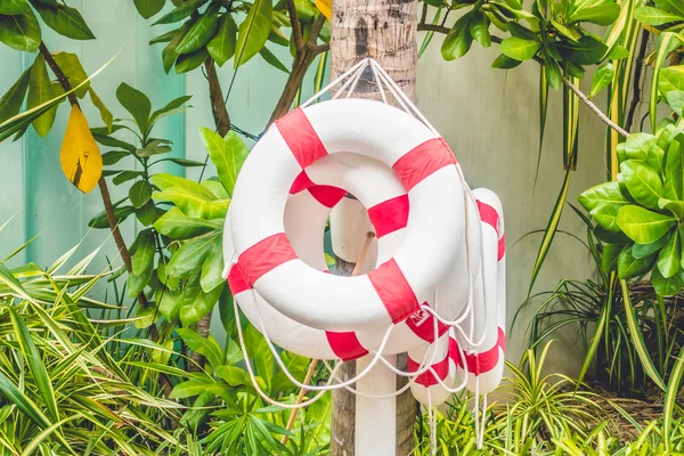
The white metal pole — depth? 2.99 metres
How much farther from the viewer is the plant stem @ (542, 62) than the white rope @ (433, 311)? 0.79 metres
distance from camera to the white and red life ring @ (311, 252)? 2.83 metres
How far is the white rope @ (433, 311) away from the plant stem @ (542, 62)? 1.18 metres
